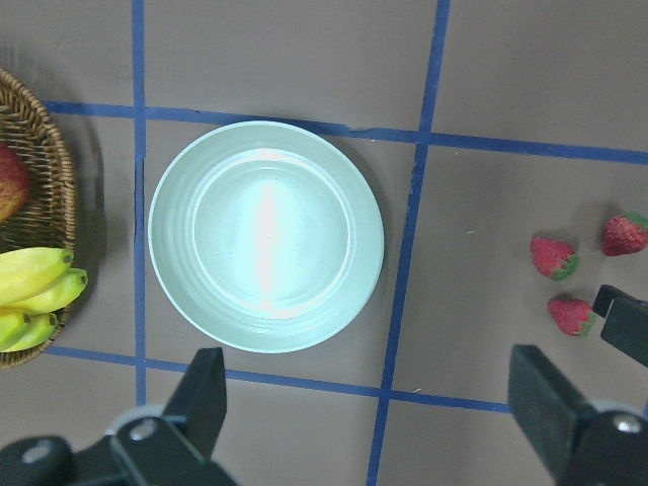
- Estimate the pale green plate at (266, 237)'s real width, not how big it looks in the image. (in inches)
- It's about 7.7 in across.
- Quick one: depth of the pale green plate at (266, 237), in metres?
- 0.409 m, roughly.
